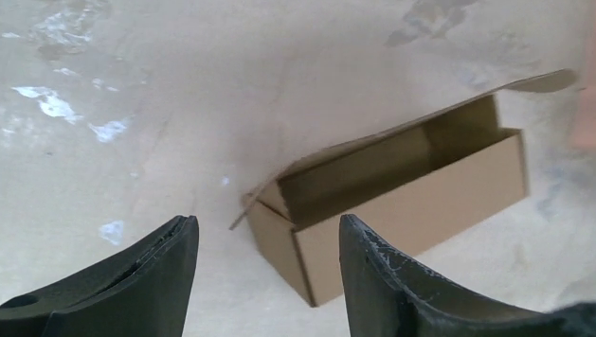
the camera and point (514, 89) more than 70 cm apart? True or false? Answer: false
Estimate the camera's range to point (9, 10). Give it in cm. Answer: 24.7 cm
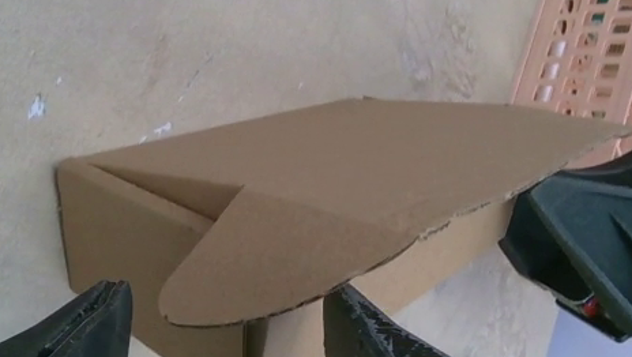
the camera and point (230, 23) more than 20 cm apart? True or false? Answer: true
Estimate the camera's range to point (79, 153). Give it in cm. Answer: 20.4 cm
